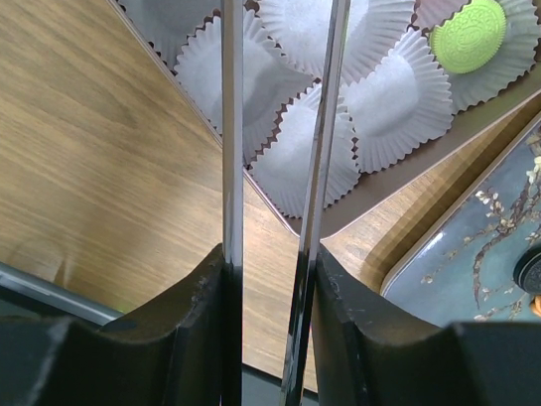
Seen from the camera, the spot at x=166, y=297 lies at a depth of 3.6 in.
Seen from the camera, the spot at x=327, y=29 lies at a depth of 8.0 in.
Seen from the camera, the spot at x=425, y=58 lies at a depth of 8.6 in.
